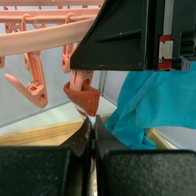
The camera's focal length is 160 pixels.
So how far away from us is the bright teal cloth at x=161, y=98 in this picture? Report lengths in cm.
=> Maybe 34.4 cm.
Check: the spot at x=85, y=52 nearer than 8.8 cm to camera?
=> no
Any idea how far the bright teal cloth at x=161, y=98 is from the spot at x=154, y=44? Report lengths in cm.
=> The distance is about 27.1 cm.
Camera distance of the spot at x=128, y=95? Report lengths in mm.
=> Depth: 593 mm.
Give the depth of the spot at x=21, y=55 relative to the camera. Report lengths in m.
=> Estimated at 0.535 m.
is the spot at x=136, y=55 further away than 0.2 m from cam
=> no
